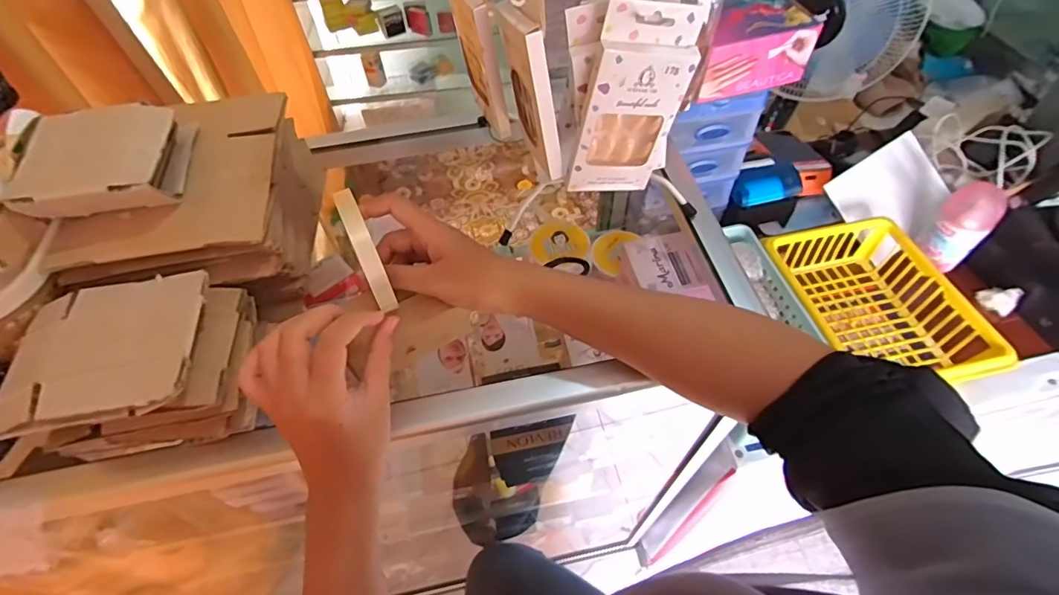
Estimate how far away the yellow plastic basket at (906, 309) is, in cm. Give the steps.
Edge pixels: (764, 240), (1017, 363)
Real size ≈ 38.6 cm
Apparent size = √((1017 − 764)² + (363 − 240)²) = 281 px
Focal length ≈ 510 px
Distance from the camera = focal length × real size ÷ apparent size = 510 × 38.6 ÷ 281 = 70.1 cm
